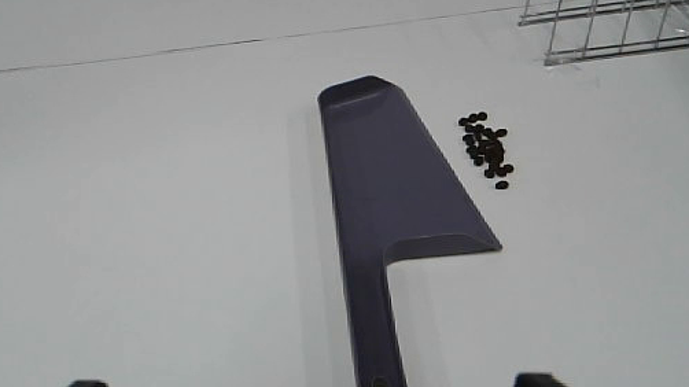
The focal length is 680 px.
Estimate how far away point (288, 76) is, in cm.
59.8
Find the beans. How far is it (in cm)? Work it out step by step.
Location: (487, 148)
Opposite edges: (468, 156), (504, 147)
Size in the image = √((504 - 468)² + (156 - 147)²) = 37 px
True size ≈ 2.9 cm
Depth = focal length · true size / size in the image = 680 · 2.9 / 37 = 53.3 cm
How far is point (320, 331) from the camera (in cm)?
42.3
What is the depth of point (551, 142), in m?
0.52
